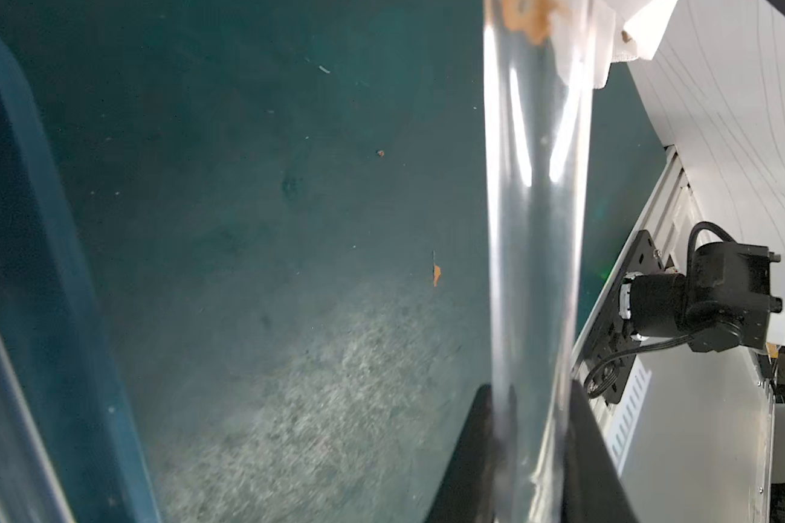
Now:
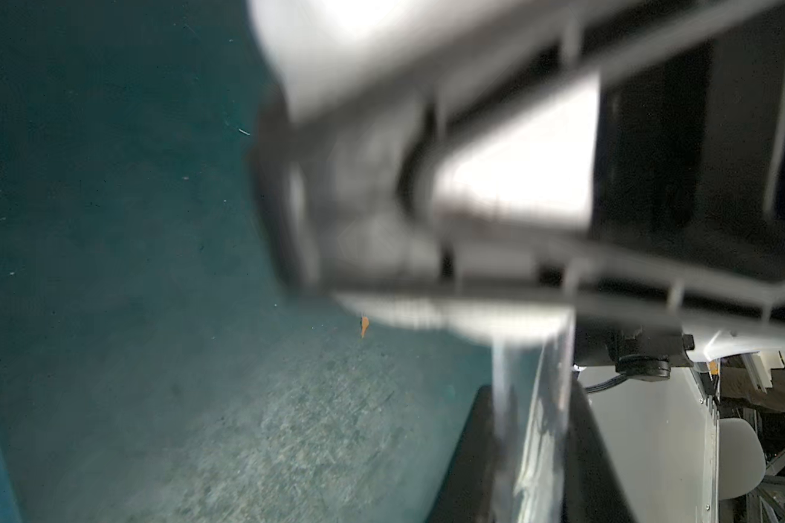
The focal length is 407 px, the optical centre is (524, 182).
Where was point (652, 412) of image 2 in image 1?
[708, 387]
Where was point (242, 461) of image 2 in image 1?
[325, 395]
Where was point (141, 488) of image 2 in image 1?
[236, 410]
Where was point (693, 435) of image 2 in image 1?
[749, 416]
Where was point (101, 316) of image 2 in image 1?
[197, 242]
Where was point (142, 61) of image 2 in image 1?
out of view
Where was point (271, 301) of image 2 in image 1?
[350, 242]
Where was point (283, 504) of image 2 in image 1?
[362, 440]
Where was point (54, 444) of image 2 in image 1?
[160, 360]
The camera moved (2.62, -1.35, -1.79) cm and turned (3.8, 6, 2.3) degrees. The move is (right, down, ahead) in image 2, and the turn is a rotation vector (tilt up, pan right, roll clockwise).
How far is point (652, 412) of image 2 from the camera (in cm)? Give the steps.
Same point in image 1: (708, 387)
Lens distortion: small, but non-square pixels can throw off triangulation
Depth by eye ~ 62.7 cm
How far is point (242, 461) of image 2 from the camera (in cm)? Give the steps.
Same point in image 1: (325, 395)
Lens distortion: small, but non-square pixels can throw off triangulation
Depth by eye ~ 21.5 cm
